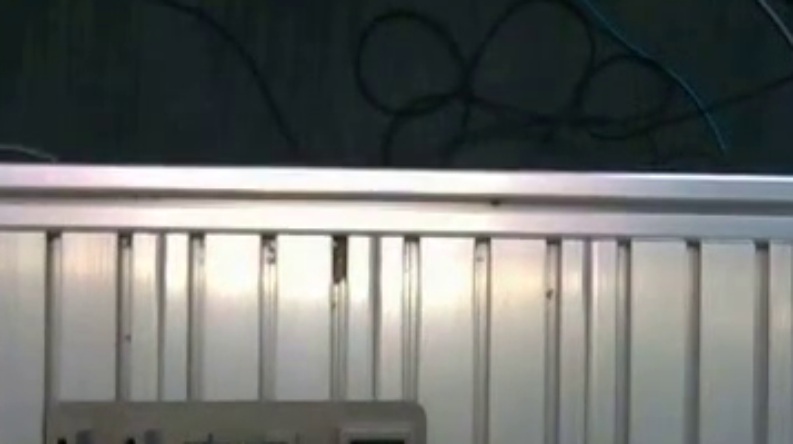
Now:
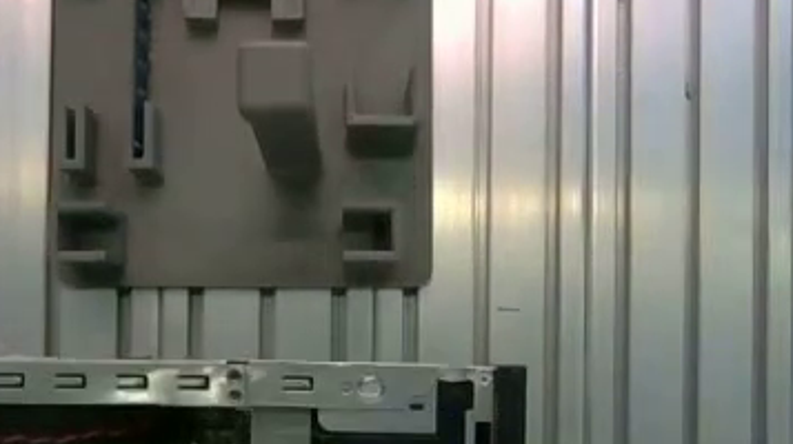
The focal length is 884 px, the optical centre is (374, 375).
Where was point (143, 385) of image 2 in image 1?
out of view
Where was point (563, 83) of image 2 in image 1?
out of view
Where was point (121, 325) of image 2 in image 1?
out of view
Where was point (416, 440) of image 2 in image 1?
out of view
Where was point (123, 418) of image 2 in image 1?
out of view
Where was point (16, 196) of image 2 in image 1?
out of view
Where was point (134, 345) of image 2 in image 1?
out of view
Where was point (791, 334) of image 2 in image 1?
out of view
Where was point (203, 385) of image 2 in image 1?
out of view
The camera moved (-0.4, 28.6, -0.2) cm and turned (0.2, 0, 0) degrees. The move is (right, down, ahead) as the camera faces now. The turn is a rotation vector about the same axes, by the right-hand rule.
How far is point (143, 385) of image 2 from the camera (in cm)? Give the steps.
Same point in image 1: out of view, so can't triangulate
Depth ≈ 31.8 cm
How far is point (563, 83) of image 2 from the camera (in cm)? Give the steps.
Same point in image 1: out of view, so can't triangulate
Depth ≈ 49.6 cm
